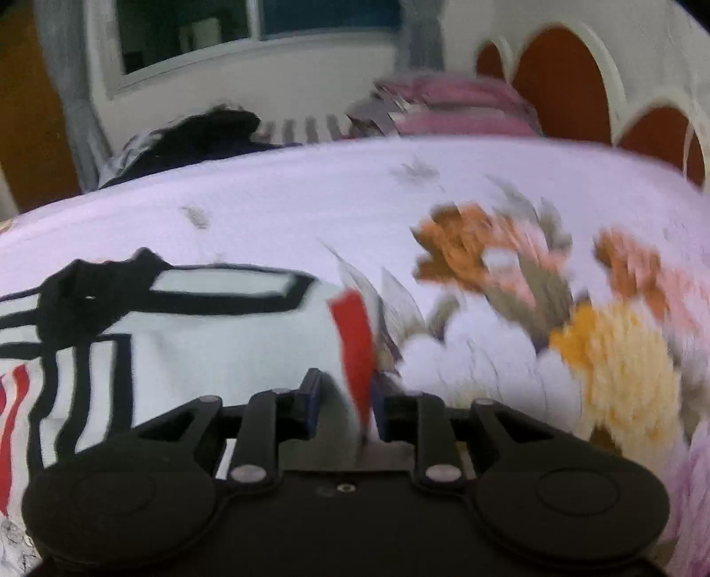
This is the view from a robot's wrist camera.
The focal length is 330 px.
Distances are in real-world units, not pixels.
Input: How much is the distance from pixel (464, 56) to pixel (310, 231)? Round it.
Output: 174 centimeters.
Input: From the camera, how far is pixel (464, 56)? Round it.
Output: 130 centimeters.
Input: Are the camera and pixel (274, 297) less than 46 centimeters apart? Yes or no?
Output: Yes.
